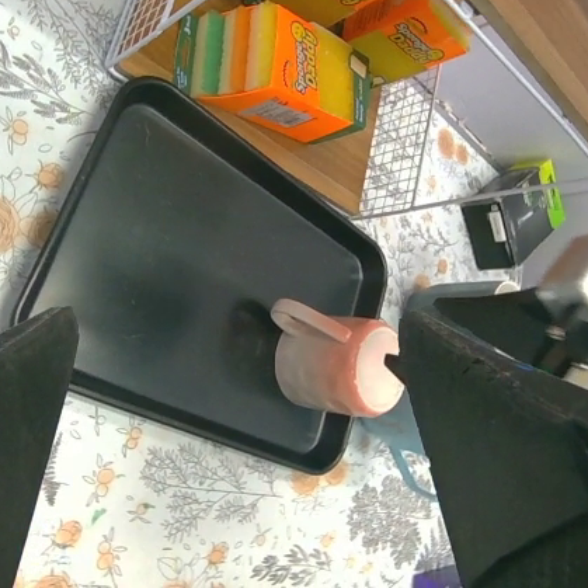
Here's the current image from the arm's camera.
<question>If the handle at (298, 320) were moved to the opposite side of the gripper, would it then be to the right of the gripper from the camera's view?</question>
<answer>no</answer>
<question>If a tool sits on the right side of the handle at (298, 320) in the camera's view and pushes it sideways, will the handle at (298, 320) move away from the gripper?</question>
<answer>no</answer>
